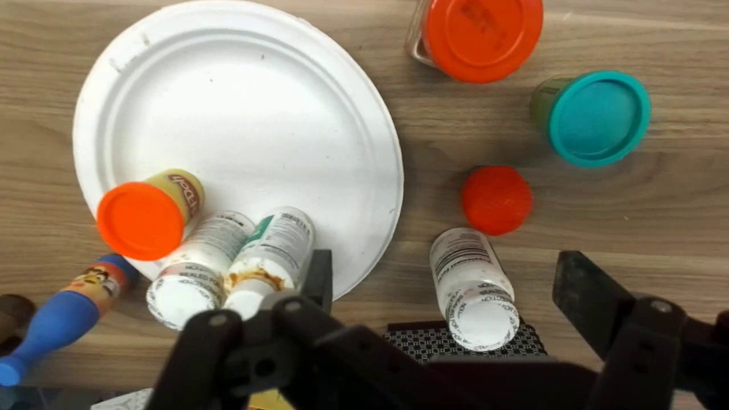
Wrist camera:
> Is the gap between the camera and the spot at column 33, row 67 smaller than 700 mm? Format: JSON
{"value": true}
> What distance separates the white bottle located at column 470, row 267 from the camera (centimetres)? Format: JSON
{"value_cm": 24.9}
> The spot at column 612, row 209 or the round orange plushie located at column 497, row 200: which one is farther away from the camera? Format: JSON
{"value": "spot at column 612, row 209"}
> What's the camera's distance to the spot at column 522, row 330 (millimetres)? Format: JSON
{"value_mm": 311}
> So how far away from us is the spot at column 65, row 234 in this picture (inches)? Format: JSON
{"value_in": 12.6}
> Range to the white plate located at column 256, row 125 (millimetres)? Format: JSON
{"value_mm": 281}
